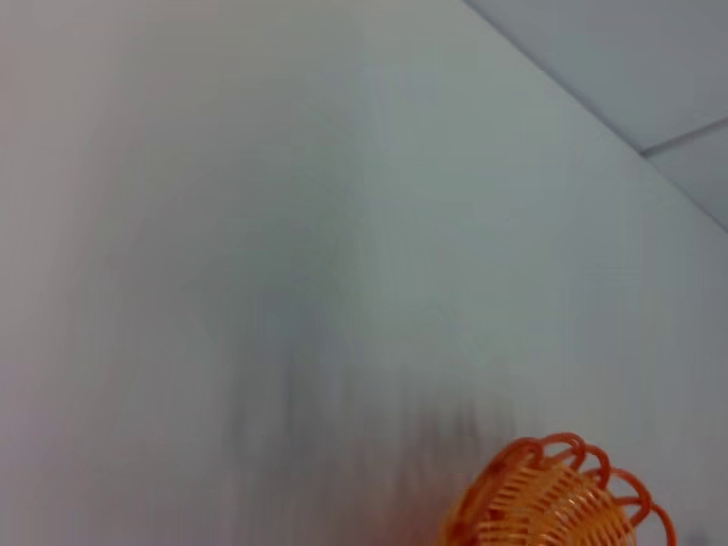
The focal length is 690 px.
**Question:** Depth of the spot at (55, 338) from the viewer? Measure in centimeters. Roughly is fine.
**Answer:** 18cm

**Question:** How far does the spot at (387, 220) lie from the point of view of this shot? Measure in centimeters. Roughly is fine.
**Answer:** 29cm

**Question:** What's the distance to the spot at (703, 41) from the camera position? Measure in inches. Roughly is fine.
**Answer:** 16in

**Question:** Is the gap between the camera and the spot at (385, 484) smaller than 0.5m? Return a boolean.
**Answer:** true

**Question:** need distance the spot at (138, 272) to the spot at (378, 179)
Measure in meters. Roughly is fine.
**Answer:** 0.12m

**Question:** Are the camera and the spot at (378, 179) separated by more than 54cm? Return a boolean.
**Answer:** false

